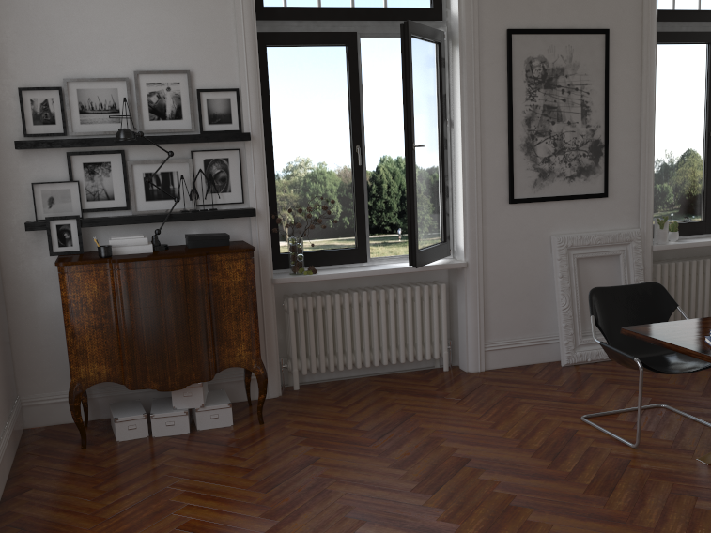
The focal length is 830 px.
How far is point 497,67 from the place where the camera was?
6.46 m

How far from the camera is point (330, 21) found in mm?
6334

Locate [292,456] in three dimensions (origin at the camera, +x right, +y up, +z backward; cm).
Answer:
(-38, -115, -497)

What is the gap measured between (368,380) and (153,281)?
2.09 metres

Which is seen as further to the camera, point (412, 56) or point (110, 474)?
point (412, 56)

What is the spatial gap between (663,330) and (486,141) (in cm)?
249

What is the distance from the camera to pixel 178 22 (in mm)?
5784

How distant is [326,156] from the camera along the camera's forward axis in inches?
254

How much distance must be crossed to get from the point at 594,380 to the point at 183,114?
11.8 ft

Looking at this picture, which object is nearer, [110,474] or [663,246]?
[110,474]

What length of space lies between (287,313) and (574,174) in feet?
8.40

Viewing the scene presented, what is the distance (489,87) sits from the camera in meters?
6.46

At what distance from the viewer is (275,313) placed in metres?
6.20

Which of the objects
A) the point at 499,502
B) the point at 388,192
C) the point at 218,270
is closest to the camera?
the point at 499,502

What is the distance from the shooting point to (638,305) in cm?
534

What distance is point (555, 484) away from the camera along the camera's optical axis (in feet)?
14.3

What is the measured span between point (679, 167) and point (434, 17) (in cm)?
260

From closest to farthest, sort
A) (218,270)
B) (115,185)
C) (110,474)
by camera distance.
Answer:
(110,474)
(218,270)
(115,185)

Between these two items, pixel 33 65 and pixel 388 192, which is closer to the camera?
pixel 33 65

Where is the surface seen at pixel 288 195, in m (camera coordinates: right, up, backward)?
(-0.51, 0.54, -6.41)

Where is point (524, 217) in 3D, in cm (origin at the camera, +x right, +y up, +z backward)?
(135, 39, -667)

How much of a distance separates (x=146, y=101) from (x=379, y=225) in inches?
177

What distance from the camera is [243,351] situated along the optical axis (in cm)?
550
